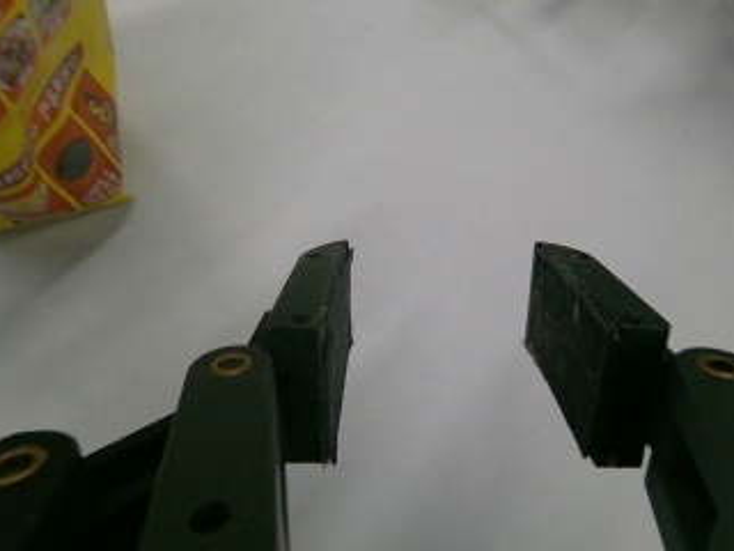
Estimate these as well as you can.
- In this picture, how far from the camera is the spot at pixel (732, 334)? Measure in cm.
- 20.0 cm
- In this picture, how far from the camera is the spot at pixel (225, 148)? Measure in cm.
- 18.4 cm
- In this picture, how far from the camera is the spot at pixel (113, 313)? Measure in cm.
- 15.3 cm
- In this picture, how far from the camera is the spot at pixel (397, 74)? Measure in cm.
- 21.7 cm
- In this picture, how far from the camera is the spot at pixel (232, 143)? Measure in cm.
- 18.5 cm
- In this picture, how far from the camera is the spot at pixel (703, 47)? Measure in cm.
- 27.6 cm
